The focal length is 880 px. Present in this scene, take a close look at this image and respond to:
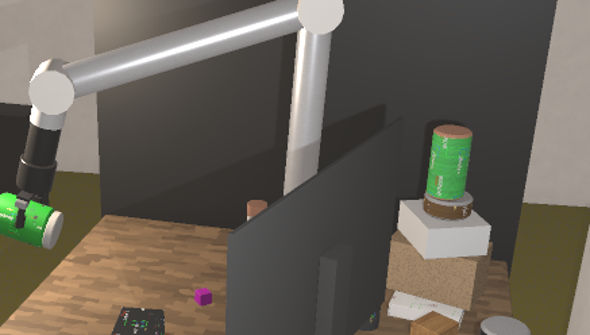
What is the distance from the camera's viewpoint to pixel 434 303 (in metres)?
1.636

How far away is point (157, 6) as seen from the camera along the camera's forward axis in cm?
181.6

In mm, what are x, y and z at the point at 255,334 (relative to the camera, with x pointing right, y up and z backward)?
(-48, -205, -1072)

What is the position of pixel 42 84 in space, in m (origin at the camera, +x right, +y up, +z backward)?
(-0.426, 0.142, -1.462)

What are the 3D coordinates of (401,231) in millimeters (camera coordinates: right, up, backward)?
(199, -121, -1680)

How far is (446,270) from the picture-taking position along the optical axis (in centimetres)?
161.3

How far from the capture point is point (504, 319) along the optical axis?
142.1cm

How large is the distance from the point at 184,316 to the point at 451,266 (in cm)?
49.0

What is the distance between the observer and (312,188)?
3.741 feet

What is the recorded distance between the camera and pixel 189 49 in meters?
1.503

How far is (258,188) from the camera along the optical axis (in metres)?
1.914

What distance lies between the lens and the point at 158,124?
6.244ft

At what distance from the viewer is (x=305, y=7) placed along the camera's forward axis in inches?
59.35
